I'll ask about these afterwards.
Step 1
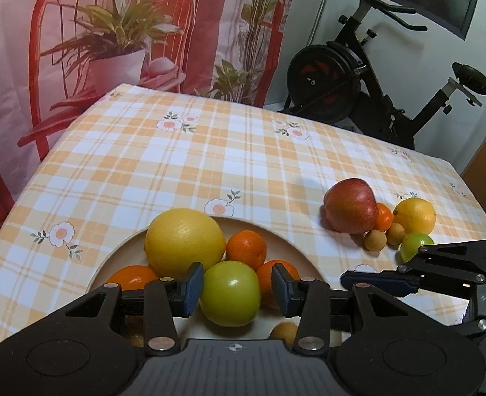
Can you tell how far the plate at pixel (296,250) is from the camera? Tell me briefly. Somewhere near 21.5 cm.
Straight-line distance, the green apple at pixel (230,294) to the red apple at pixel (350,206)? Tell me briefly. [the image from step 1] About 16.3 cm apart.
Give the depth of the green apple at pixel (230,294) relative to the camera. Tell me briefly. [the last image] Roughly 14.3 cm from the viewpoint.
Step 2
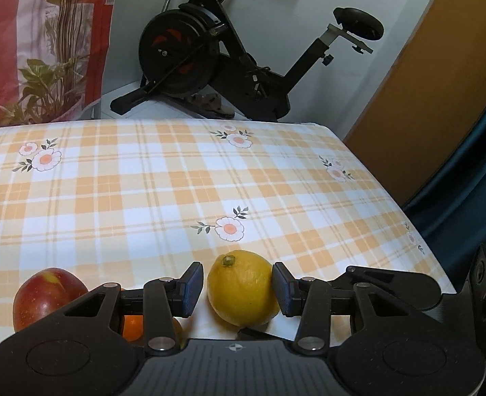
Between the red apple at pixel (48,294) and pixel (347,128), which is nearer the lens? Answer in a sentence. The red apple at pixel (48,294) is closest.
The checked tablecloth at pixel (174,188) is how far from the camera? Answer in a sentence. It's 26.4 cm away.
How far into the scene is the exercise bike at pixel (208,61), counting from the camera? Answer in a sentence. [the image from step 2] It's 104.1 cm away.
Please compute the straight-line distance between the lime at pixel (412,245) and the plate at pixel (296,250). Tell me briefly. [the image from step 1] ~15.1 cm
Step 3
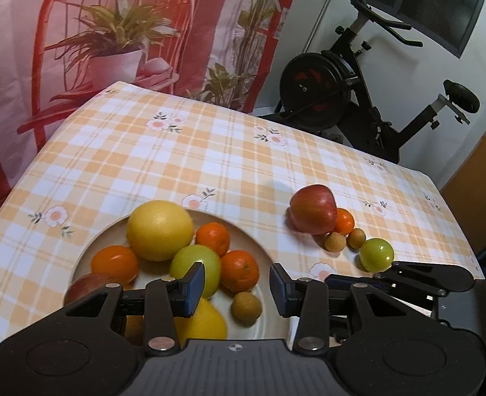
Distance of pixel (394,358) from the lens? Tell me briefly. 4.7 cm.
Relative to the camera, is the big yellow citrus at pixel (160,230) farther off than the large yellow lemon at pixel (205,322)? yes
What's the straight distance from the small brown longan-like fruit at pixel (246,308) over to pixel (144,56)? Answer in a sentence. That's roughly 58.9 cm.
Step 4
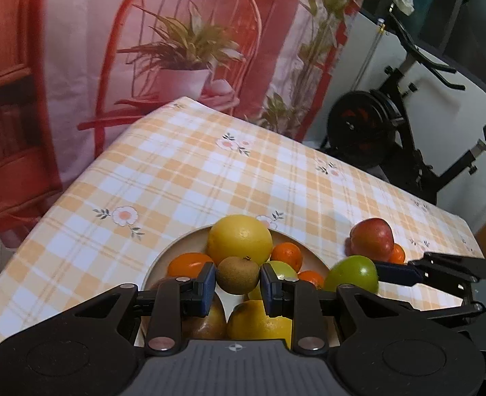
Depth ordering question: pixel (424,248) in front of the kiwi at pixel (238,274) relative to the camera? no
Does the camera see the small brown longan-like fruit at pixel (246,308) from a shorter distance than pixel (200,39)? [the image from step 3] yes
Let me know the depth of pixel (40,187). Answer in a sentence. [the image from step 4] It's 41.6 cm away.
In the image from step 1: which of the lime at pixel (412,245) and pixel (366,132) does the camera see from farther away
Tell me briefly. Pixel (366,132), I'd say.
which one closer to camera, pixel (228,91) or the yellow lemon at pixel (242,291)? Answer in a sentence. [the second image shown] The yellow lemon at pixel (242,291) sits closer.
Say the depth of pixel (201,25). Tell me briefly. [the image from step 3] 58.3 cm from the camera.
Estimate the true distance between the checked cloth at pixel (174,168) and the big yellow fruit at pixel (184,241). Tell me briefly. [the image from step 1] Best guess: 14.9 cm.
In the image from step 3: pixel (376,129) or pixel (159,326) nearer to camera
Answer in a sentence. It looks like pixel (159,326) is nearer.
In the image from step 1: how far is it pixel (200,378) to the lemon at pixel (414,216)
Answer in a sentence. They're about 31.5 cm apart.
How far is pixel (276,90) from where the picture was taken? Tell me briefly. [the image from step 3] Maybe 161.0 cm.
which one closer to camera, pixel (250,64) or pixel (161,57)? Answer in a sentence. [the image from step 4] It's pixel (161,57).
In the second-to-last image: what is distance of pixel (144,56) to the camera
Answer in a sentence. It's roughly 51.5 cm from the lens.
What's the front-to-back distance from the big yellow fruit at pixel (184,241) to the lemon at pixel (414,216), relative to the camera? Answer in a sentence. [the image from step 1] That's about 9.6 cm.
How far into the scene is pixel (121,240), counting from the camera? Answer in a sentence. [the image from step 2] It's about 20.3 cm away.
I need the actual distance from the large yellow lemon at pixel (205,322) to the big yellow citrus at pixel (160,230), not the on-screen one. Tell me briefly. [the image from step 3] Around 8.4 cm.
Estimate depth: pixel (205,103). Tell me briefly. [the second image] Around 130.3 cm.
